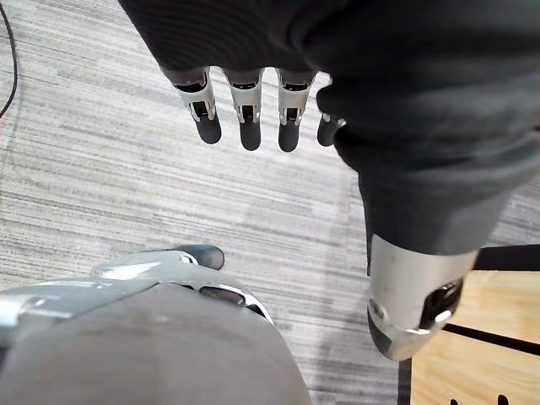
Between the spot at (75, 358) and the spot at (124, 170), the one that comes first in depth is the spot at (75, 358).
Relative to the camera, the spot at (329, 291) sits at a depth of 621 millimetres.
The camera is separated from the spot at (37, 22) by 586 millimetres.
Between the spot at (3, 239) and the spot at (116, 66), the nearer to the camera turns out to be the spot at (3, 239).
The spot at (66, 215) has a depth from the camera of 537 millimetres.
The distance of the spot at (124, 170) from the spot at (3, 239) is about 265 millimetres.
